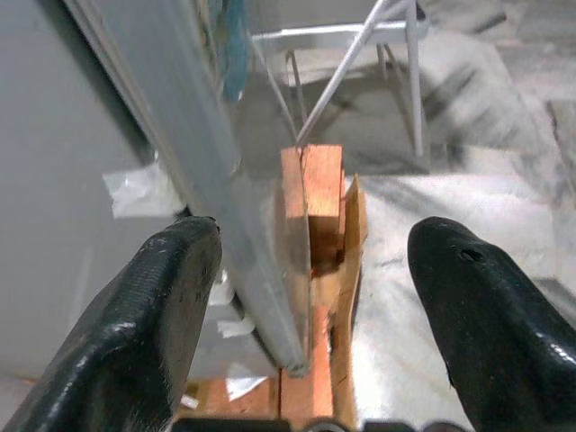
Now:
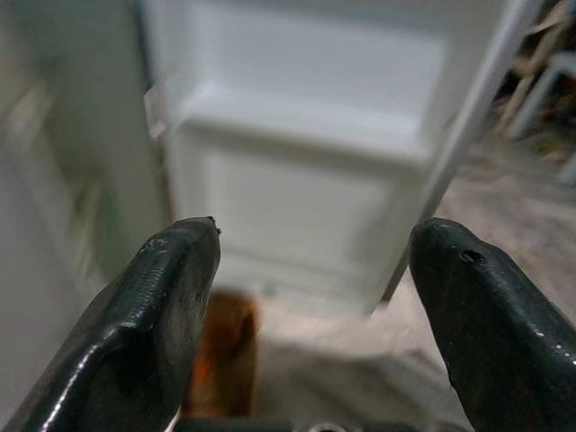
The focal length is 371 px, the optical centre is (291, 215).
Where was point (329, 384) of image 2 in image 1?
hidden
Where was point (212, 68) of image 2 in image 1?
out of view
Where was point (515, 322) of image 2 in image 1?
on the gripper
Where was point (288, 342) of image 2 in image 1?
hidden
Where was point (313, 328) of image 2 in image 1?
hidden
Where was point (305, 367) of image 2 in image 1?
hidden
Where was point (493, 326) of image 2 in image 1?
on the gripper
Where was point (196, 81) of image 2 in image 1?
out of view
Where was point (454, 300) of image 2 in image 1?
on the gripper
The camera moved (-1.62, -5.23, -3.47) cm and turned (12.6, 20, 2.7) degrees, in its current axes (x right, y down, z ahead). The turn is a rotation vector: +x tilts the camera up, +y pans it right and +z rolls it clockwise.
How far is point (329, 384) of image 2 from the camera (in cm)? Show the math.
Same point in image 1: hidden, so can't triangulate
Depth ≈ 86.9 cm
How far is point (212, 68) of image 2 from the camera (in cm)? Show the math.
Same point in image 1: out of view, so can't triangulate
Depth ≈ 52.8 cm
